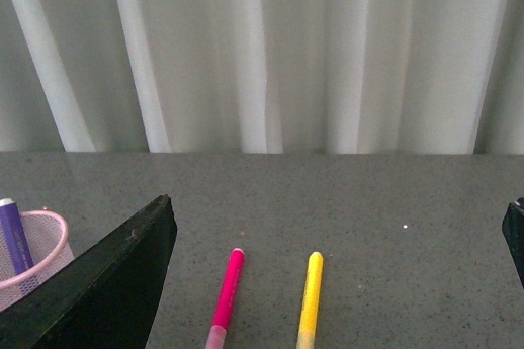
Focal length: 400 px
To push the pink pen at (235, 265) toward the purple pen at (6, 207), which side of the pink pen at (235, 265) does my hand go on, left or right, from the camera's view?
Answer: right
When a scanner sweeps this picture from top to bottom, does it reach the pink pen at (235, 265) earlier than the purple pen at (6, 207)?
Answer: no
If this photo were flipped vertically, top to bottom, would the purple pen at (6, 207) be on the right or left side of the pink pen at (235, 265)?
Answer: left
